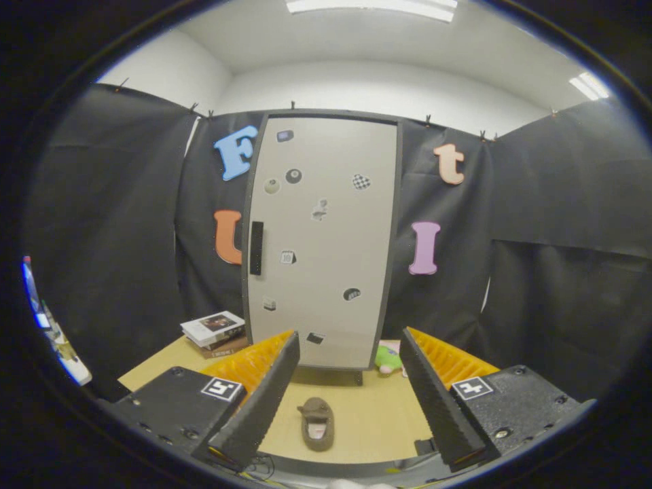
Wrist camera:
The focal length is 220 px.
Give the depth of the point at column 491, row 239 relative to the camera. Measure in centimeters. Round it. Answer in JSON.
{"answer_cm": 102}
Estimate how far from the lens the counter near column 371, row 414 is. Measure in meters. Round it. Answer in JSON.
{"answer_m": 0.42}
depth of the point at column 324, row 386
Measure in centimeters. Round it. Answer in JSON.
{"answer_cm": 57}
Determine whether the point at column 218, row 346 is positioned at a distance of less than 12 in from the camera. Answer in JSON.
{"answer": false}
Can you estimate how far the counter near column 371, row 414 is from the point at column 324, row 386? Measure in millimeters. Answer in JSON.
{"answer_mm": 198}
